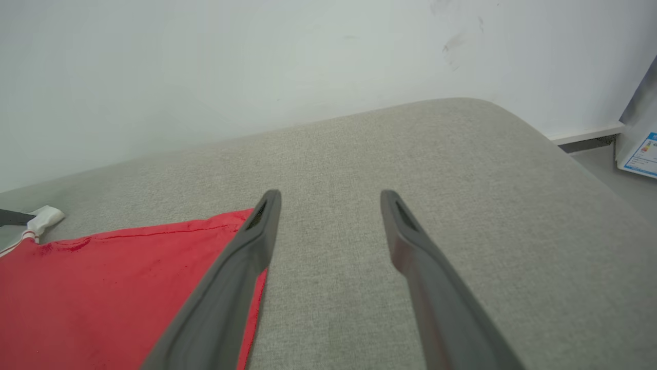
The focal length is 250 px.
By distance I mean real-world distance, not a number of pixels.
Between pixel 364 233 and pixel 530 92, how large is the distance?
24.50 inches

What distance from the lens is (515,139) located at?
11.19 inches

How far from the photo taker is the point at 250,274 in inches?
2.89

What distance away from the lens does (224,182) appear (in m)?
0.295

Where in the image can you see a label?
[639,154]

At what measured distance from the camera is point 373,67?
19.93 inches

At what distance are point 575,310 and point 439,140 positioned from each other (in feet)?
0.652

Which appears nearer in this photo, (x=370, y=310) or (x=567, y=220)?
(x=370, y=310)

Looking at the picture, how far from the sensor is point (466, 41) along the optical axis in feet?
1.601

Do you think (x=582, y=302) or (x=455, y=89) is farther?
(x=455, y=89)

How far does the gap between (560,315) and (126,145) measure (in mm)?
758

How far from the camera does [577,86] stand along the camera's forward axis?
56.7 centimetres

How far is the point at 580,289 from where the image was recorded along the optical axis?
0.157 metres

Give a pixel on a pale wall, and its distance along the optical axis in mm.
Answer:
(256, 61), 479 mm

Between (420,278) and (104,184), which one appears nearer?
(420,278)

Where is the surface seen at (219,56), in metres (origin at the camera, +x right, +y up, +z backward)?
(-0.203, 0.236, -0.468)

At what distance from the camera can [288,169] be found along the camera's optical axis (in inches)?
11.56

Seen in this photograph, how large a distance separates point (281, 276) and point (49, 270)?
24.7 cm

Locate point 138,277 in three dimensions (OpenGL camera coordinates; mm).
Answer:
(-163, -83, -210)
